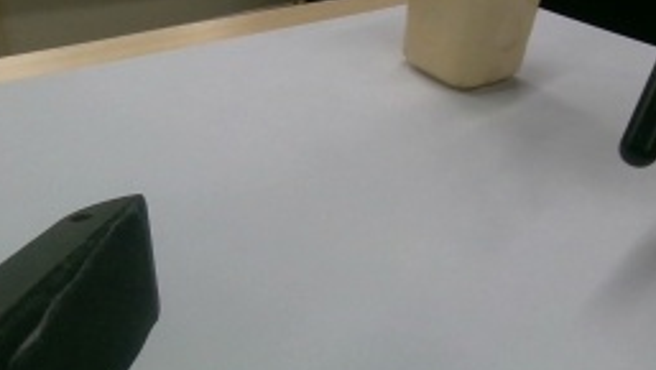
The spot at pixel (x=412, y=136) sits 36 cm from the camera.
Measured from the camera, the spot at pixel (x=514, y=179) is 33 cm away.
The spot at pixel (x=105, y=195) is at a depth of 29 cm.
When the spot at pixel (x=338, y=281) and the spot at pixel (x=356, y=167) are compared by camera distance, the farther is the spot at pixel (x=356, y=167).
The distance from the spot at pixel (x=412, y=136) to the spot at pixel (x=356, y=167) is 6 cm.
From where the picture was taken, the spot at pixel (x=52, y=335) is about 7 cm away.
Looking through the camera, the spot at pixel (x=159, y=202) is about 29 cm away.
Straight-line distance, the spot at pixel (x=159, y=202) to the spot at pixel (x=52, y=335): 23 cm.
